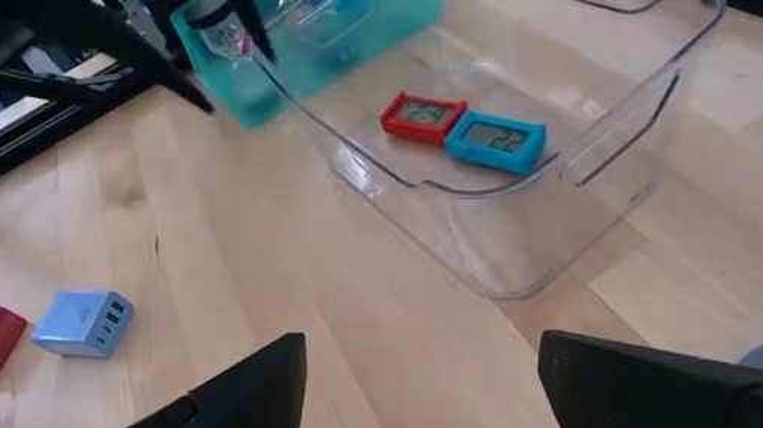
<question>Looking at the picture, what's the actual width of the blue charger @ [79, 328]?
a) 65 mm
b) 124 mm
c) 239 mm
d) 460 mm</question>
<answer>a</answer>
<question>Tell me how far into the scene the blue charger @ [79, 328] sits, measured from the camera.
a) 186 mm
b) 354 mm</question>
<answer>b</answer>
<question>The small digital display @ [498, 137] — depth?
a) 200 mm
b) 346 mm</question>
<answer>b</answer>
